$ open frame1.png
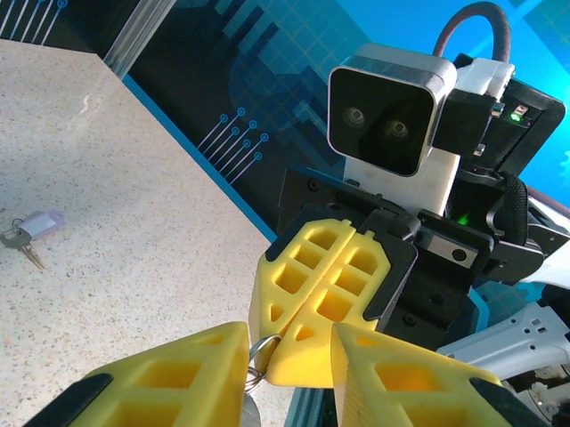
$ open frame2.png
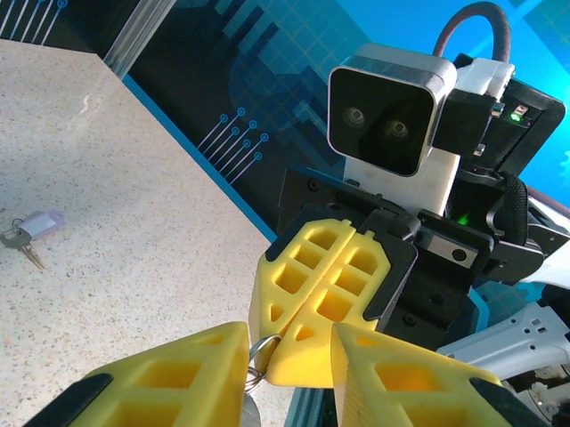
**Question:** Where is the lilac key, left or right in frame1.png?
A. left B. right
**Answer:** A. left

